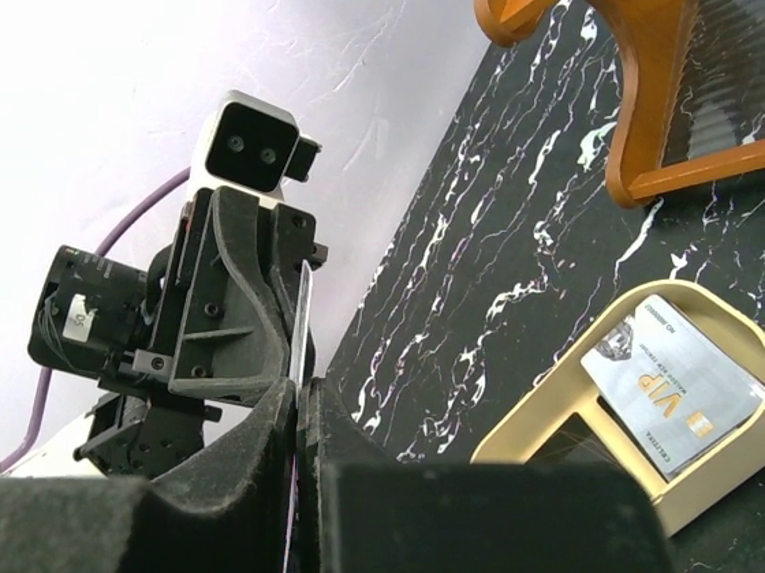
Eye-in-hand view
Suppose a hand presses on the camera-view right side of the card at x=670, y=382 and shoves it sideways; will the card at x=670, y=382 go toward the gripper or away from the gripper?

toward the gripper

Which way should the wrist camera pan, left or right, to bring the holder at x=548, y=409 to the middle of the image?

right

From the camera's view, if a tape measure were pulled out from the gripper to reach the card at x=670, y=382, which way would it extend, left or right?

right

